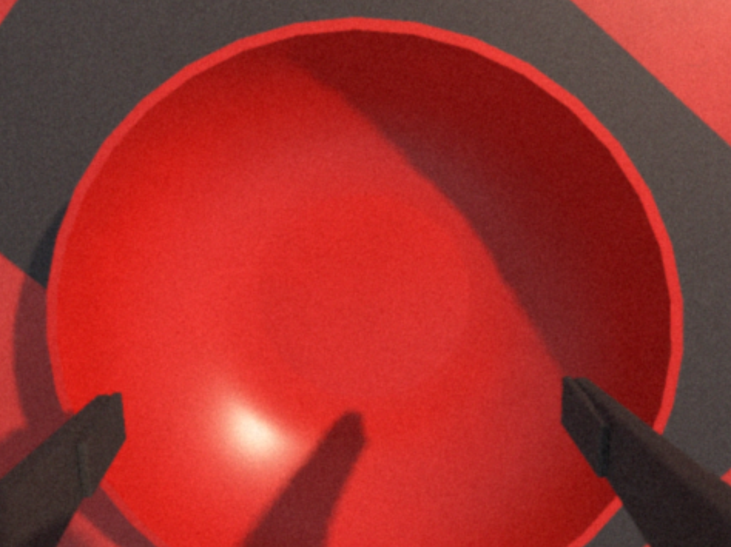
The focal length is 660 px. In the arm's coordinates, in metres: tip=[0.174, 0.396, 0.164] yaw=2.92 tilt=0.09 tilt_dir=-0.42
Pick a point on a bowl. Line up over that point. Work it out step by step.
Bowl: pixel (361, 301)
Spot straight below the gripper: (360, 305)
Offset right in the image ≈ 0.000 m
Offset up in the image ≈ 0.002 m
Image right, in the arm's axes = (cos(yaw), sin(yaw)) = (cos(2.92), sin(2.92)) = (-0.976, 0.220)
Image up, in the arm's axes = (-sin(yaw), cos(yaw)) = (-0.220, -0.976)
Move = offset right × image right + offset up × image up = 0.000 × (-0.976, 0.220) + 0.002 × (-0.220, -0.976) = (0.000, -0.002) m
Target = tip + move = (0.174, 0.396) + (0.000, -0.002) = (0.174, 0.394) m
Distance to move = √(0.000² + (-0.002)²) = 0.002 m
Already lined up (within 0.02 m)? 0.002 < 0.02, so yes
